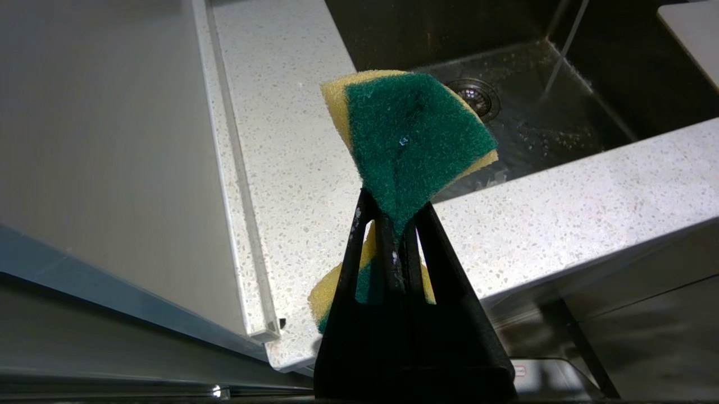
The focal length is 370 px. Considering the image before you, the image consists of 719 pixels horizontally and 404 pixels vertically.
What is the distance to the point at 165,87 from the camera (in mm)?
319

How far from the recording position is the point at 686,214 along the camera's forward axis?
0.339 m

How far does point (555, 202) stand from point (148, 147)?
0.351m

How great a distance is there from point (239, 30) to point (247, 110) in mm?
148

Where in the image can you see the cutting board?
(693, 34)

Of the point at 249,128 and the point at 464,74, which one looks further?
the point at 464,74

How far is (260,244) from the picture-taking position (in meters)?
0.342

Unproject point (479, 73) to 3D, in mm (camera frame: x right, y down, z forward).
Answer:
(246, -274, 746)

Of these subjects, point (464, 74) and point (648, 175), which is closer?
point (648, 175)

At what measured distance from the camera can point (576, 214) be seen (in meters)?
0.342

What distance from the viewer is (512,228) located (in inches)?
13.30

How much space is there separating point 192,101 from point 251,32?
173 millimetres

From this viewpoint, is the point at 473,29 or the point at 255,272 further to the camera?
the point at 473,29

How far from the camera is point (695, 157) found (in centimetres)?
36.8

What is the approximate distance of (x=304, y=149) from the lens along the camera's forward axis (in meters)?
0.392

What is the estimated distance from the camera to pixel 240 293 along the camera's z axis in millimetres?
310

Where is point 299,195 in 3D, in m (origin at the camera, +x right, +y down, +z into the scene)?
(-0.060, -0.011, 0.365)

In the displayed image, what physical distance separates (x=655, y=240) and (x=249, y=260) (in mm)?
373

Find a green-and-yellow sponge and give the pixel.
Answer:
[410,134]

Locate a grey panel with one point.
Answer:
(101, 139)
